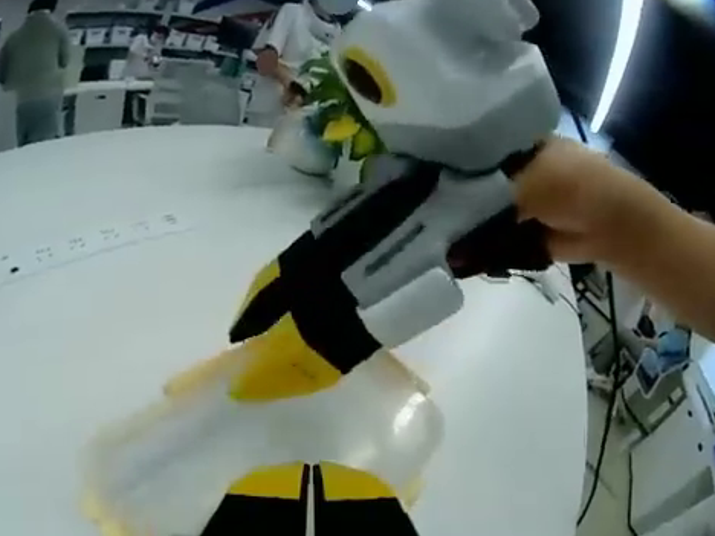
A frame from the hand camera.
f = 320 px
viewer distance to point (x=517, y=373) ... 37.1 centimetres.
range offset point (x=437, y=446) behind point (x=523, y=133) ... 14.6 centimetres.
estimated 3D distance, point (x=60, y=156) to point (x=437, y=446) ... 80.2 centimetres.
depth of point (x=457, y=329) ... 39.9 centimetres.
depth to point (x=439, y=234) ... 9.9 centimetres.
